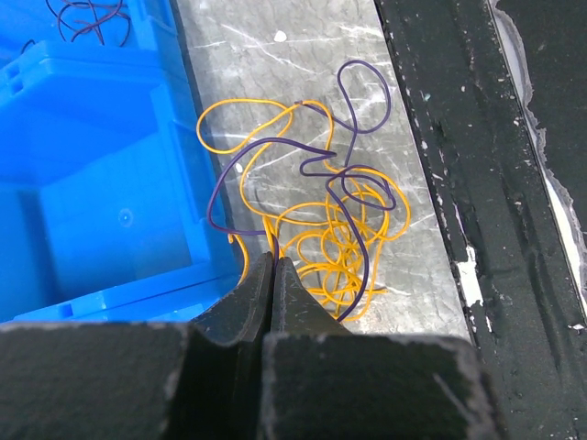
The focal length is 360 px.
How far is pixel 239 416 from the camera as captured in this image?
6.6 centimetres

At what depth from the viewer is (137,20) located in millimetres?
257

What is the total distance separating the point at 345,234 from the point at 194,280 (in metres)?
0.11

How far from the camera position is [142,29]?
25.5 cm

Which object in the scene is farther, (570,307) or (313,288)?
(313,288)

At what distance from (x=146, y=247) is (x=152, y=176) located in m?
0.06

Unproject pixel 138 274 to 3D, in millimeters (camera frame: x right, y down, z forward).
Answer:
(-141, 48, 328)

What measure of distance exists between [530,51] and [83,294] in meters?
0.41

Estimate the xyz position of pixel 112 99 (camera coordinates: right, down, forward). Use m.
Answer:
(-0.126, -0.086, 0.250)

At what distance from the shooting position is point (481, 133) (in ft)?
0.75

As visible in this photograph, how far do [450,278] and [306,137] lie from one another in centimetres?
14.2

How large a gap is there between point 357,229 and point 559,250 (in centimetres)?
12.3

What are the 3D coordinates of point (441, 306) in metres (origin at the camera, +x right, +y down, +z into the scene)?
(0.100, 0.056, 0.239)

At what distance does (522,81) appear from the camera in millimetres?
218

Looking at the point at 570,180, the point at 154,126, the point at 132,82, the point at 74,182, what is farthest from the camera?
the point at 74,182

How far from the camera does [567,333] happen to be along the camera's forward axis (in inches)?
8.36

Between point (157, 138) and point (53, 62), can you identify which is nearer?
point (53, 62)

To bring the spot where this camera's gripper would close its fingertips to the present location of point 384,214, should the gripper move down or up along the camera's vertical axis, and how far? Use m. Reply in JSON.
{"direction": "up", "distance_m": 0.023}

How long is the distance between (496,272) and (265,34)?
0.24m

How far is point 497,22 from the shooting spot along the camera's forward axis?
221 mm

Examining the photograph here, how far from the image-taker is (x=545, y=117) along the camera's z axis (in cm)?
21.3

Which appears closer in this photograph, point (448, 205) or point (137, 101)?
point (448, 205)

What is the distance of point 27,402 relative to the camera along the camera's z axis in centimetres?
3.0

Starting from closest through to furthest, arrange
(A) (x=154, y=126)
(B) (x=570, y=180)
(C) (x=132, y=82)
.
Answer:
1. (B) (x=570, y=180)
2. (C) (x=132, y=82)
3. (A) (x=154, y=126)

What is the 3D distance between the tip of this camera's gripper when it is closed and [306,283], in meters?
0.13

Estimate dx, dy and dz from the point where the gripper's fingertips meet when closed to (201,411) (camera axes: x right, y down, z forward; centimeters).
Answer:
(-0.5, 0.5, -10.6)

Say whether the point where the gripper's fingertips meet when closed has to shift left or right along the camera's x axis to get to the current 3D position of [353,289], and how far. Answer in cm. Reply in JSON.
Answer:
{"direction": "right", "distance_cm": 5.0}
